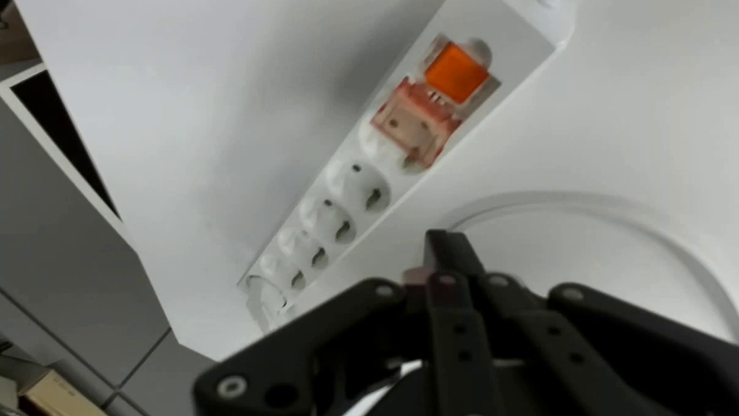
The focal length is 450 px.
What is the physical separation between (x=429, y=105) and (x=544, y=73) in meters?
0.06

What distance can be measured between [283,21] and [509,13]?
0.446ft

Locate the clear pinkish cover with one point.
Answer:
(416, 123)

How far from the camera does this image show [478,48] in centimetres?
17.8

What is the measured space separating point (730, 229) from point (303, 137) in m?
0.24

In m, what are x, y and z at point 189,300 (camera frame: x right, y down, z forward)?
(-0.223, 0.115, 0.556)

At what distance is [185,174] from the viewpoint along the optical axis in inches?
15.23

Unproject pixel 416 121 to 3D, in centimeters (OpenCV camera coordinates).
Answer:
(2.3, -4.2, 22.1)

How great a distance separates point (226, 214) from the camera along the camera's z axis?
401mm

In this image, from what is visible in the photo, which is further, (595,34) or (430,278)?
(595,34)

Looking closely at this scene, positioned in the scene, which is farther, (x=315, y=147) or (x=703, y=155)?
(x=315, y=147)

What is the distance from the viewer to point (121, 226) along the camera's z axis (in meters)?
0.96

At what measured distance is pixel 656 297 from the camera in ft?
0.88

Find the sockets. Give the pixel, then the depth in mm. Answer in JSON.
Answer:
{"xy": [358, 187], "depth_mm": 267}

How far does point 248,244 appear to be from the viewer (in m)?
0.41

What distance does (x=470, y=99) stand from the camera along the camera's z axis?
196mm

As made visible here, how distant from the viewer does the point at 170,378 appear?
107.9 cm

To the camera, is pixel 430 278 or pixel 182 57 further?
pixel 182 57

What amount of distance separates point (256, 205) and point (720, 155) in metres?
0.30
